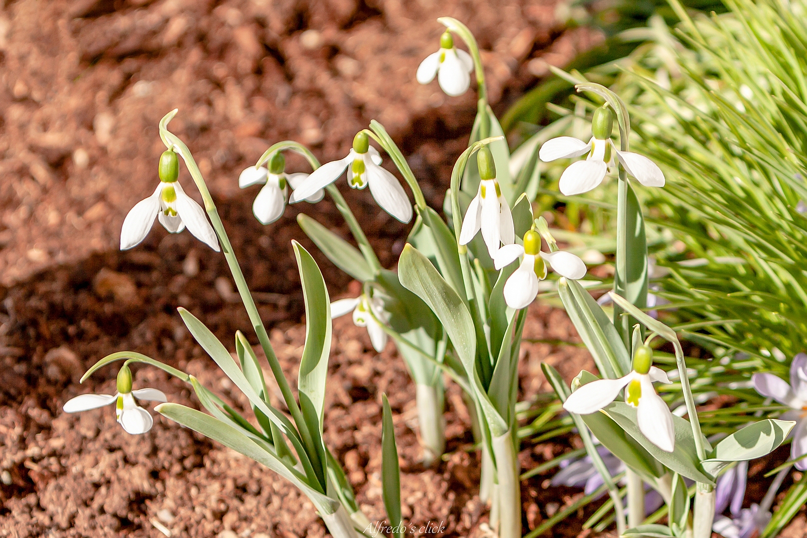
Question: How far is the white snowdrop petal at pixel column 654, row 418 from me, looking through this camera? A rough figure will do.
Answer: 26 cm

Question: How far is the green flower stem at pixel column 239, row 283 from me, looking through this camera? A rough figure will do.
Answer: 29 cm

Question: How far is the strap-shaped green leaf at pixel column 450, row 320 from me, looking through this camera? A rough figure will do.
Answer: 31 cm

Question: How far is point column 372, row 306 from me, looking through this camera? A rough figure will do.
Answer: 35 cm

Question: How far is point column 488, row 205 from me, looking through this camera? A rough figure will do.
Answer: 27 cm

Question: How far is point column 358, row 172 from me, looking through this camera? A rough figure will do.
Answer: 29 cm

